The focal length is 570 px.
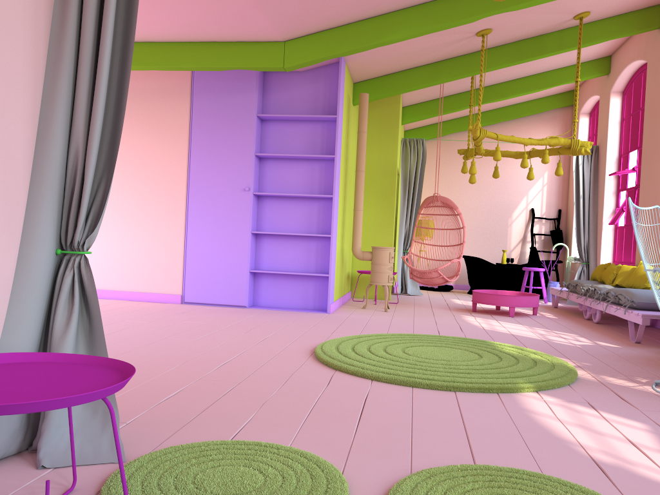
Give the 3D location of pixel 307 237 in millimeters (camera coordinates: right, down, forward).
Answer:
(-282, -204, 7042)

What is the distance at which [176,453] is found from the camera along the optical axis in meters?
2.14

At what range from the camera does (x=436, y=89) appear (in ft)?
30.0

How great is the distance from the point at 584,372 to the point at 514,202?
804cm

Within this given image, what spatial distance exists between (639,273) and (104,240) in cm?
648

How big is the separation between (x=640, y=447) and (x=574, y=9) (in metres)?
5.98

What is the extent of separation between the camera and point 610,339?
5863mm

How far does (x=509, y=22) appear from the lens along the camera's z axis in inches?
269

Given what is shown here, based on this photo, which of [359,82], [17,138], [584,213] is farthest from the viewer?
[584,213]

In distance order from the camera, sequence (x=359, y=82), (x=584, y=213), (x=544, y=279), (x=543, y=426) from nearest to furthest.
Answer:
(x=543, y=426)
(x=359, y=82)
(x=584, y=213)
(x=544, y=279)

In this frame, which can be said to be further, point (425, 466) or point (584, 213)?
point (584, 213)

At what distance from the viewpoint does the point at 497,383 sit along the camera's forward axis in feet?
11.3

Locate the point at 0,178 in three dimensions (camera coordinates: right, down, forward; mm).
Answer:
(-1183, -270, 2051)

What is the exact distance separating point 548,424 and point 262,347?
2.30 metres

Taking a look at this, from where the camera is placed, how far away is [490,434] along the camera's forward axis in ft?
8.60

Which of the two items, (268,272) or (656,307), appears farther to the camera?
(268,272)

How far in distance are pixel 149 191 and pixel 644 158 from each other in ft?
21.5

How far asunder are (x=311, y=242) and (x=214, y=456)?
5001 millimetres

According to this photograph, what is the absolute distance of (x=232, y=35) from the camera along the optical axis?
5.91m

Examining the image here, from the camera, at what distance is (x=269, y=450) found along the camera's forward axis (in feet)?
7.27

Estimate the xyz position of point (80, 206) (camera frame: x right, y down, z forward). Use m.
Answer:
(-1.02, -0.19, 2.33)

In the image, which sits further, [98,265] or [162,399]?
[98,265]

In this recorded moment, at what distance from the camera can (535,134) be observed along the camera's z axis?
38.1 ft
